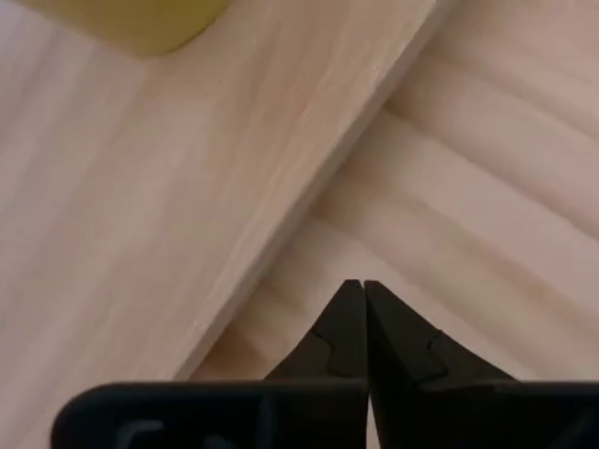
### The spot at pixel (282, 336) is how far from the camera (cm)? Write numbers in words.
Seventeen centimetres.

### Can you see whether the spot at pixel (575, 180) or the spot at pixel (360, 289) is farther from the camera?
The spot at pixel (575, 180).

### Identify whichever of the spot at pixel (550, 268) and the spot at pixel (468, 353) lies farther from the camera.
The spot at pixel (550, 268).

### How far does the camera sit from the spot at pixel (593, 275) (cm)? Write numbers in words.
Thirteen centimetres.

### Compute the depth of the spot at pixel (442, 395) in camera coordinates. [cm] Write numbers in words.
Five centimetres.

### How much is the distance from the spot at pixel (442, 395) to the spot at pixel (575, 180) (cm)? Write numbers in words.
Thirteen centimetres.

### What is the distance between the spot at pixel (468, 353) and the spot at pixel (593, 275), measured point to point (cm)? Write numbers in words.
Ten centimetres.

